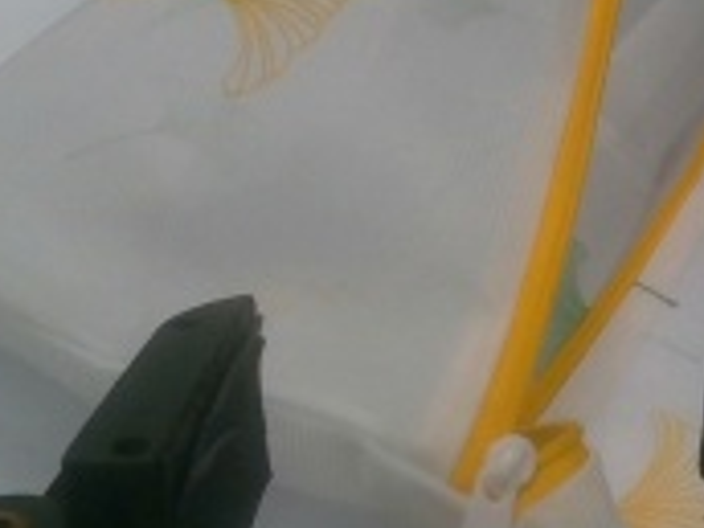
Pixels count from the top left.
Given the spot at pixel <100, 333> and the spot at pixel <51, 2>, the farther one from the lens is the spot at pixel <51, 2>.
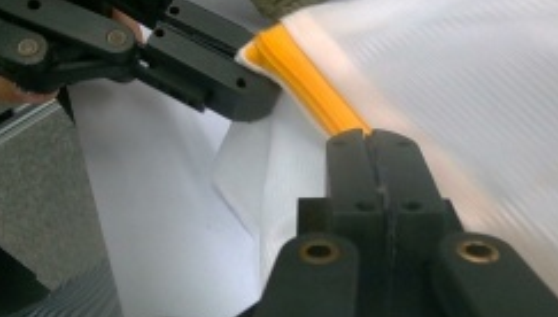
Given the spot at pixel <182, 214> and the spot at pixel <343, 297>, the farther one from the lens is the spot at pixel <182, 214>.
